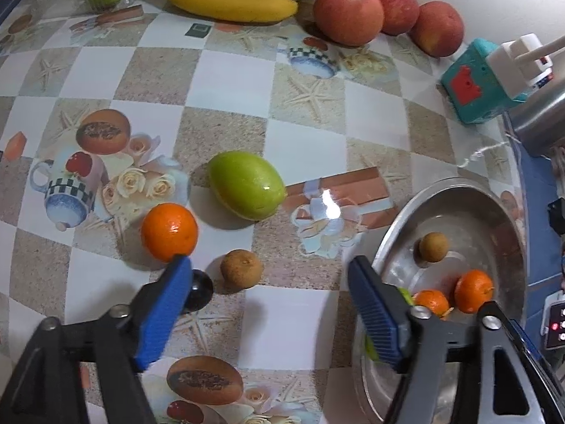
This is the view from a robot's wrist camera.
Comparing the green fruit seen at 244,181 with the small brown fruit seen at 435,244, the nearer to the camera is the green fruit.
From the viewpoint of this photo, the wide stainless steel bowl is 0.20 meters away.
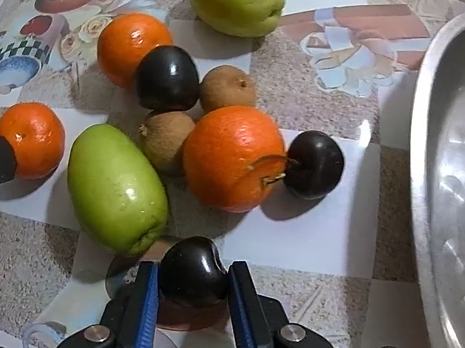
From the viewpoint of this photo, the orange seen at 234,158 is 0.11 meters away.
